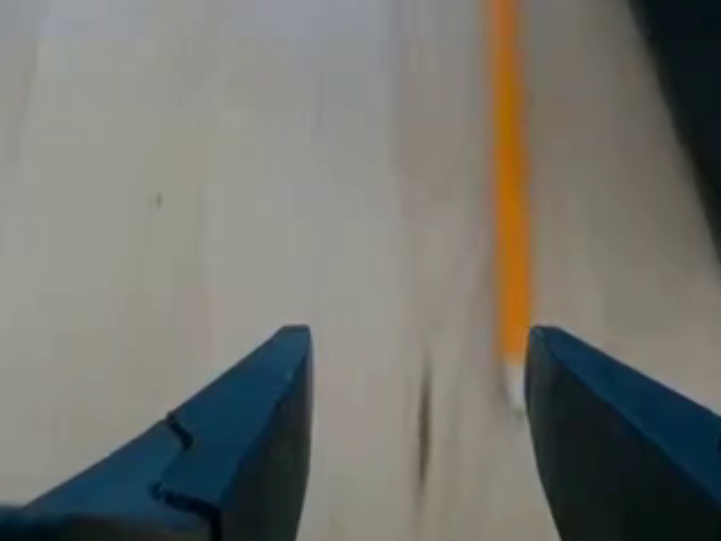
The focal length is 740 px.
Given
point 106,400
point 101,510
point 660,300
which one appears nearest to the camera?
point 101,510

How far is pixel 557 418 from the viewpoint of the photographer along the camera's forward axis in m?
0.085

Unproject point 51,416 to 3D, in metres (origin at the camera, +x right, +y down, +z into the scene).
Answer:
(-0.069, 0.032, 0.163)

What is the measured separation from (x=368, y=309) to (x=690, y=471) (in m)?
0.117

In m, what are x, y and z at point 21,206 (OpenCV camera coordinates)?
(-0.085, -0.016, 0.181)

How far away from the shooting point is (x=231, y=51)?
0.663 feet

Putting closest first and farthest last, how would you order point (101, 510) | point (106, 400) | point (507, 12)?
point (101, 510) < point (106, 400) < point (507, 12)

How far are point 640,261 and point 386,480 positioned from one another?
0.086 m

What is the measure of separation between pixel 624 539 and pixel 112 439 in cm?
12.2

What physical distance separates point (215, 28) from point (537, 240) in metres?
0.106

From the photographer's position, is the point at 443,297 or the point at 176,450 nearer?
the point at 176,450

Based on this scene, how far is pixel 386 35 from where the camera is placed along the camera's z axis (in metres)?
0.207

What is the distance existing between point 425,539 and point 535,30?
14.3 centimetres

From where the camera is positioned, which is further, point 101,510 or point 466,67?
point 466,67

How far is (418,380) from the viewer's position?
174mm

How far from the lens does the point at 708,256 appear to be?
19.2 cm

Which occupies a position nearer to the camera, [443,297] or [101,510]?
[101,510]

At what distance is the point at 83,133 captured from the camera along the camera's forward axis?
0.624 feet

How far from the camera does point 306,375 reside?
3.69 inches

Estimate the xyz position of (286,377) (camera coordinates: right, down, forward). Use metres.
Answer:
(-0.009, 0.012, 0.086)

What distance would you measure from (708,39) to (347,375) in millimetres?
127

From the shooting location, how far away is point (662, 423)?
0.246 feet

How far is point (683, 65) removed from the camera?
199 mm
